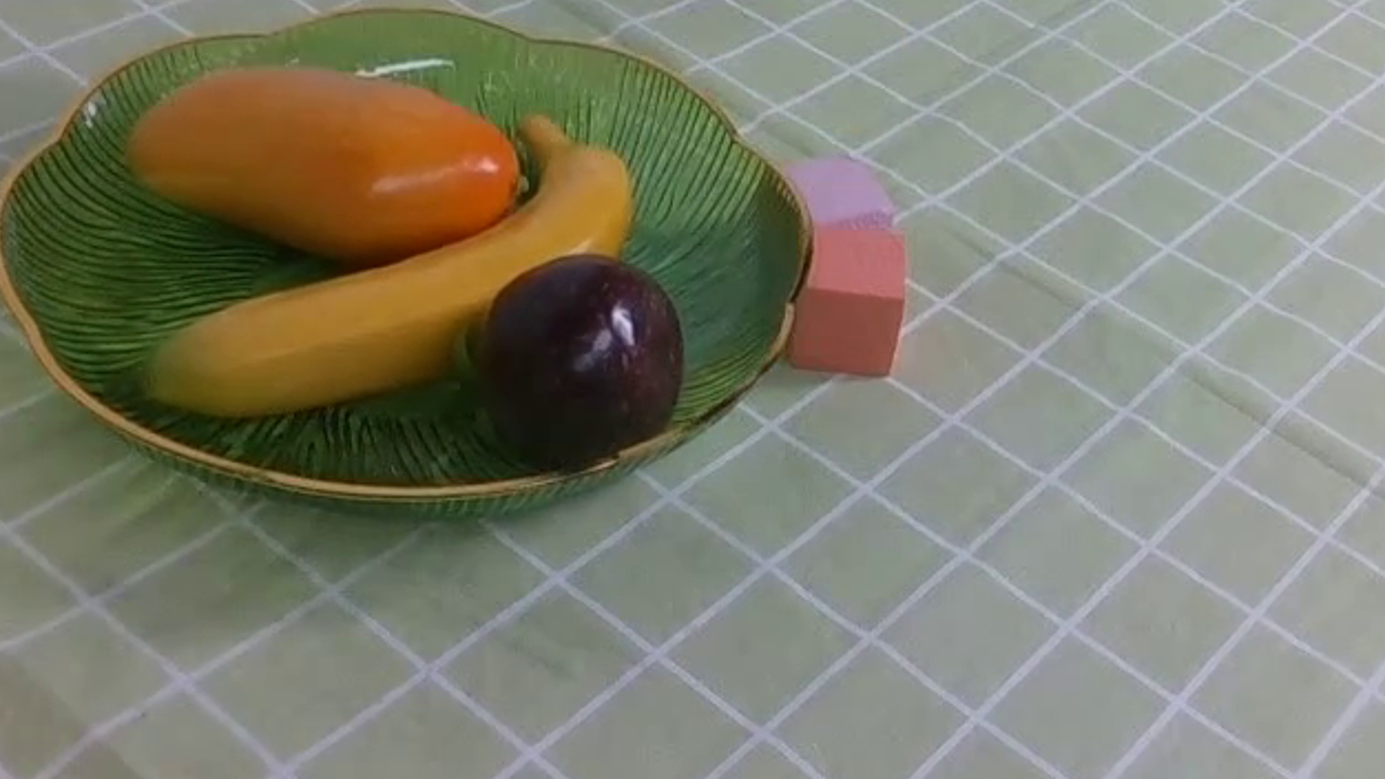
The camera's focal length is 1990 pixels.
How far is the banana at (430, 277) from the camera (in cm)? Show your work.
True size ≈ 15.2 cm
Endpoints: (207, 415), (620, 162)
Size in pixels = √((620 − 207)² + (415 − 162)²) = 484 px
Distance = focal length × true size ÷ size in pixels = 1990 × 15.2 ÷ 484 = 62.5 cm
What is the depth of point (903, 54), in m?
0.813
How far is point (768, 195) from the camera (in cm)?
67.0
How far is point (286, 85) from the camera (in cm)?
63.2
